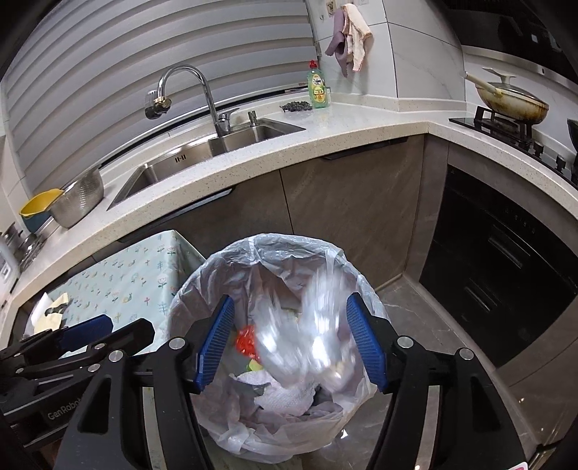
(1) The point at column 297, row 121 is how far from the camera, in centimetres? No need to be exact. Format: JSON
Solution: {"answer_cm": 64}
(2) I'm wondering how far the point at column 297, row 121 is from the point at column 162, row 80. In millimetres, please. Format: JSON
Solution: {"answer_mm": 454}
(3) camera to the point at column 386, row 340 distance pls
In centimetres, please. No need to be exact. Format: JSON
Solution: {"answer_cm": 8}
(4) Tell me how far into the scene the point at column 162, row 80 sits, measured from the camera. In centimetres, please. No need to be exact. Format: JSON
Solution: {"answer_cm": 45}
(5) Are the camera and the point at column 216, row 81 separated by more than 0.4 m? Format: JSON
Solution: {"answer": true}
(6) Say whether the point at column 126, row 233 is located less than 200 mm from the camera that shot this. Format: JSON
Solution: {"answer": false}
